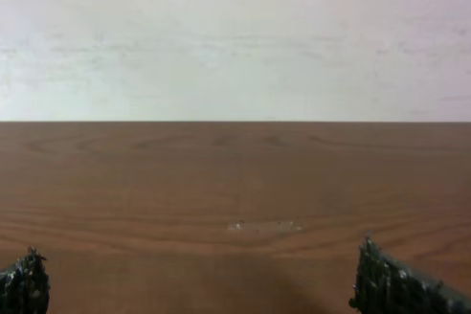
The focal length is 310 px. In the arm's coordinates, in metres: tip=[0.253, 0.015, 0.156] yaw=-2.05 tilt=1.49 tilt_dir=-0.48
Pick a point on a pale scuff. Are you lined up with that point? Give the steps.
Pale scuff: pixel (261, 227)
Going straight down, the gripper lands: below the image
Error right in the image ≈ 0.067 m
Error up in the image ≈ 0.207 m
Image right, in the arm's axes = (cos(yaw), sin(yaw)) = (cos(-2.05), sin(-2.05)) = (-0.461, -0.887)
Image up, in the arm's axes = (-sin(yaw), cos(yaw)) = (0.887, -0.461)
Move = error right × image right + error up × image up = 0.067 × (-0.461, -0.887) + 0.207 × (0.887, -0.461) = (0.153, -0.155) m
Target = tip + move = (0.253, 0.015) + (0.153, -0.155) = (0.406, -0.140) m
Distance to move = √(0.153² + (-0.155)²) = 0.218 m
Lined up (within 0.02 m)? 0.218 ≥ 0.02, so no
